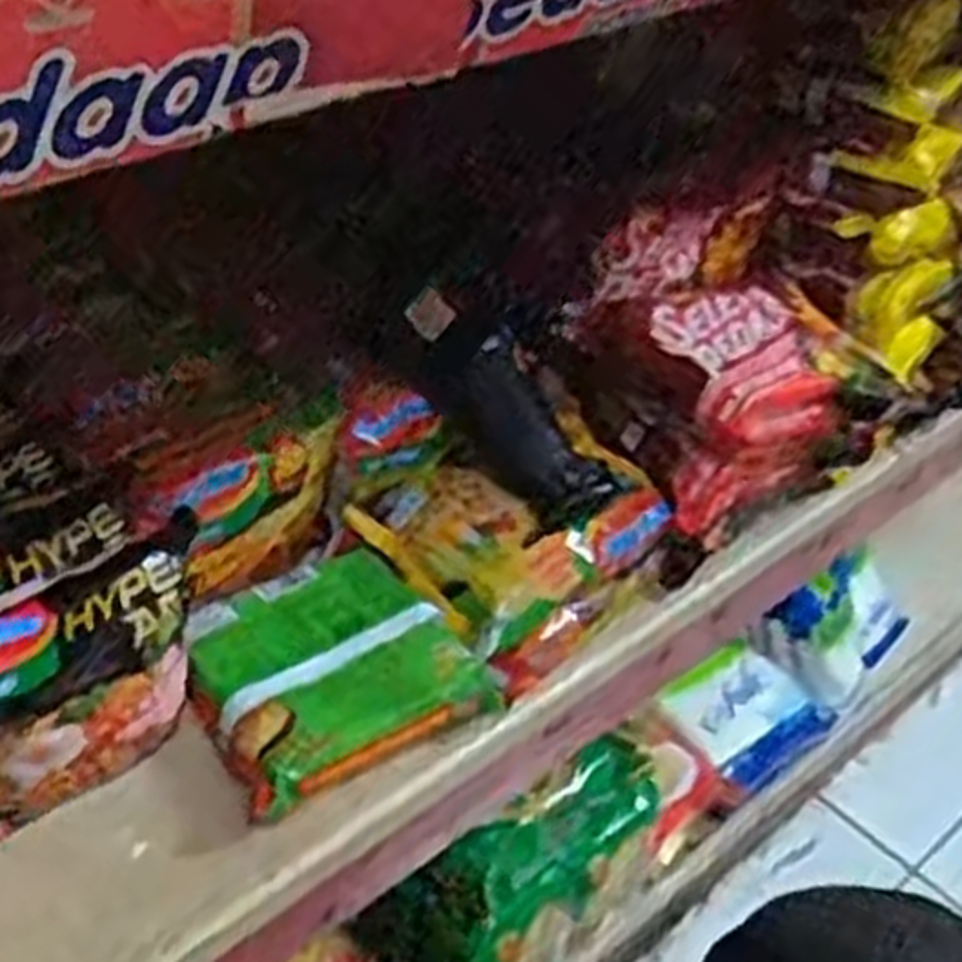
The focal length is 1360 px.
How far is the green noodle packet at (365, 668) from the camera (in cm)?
60.9
